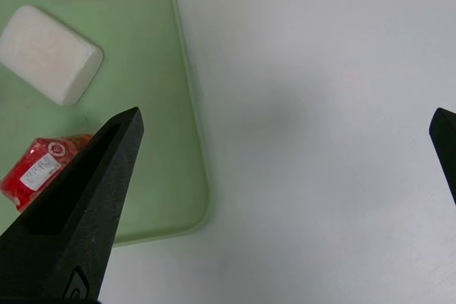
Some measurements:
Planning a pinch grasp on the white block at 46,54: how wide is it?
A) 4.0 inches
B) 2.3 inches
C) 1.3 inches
B)
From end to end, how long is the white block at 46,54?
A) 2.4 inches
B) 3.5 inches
B)
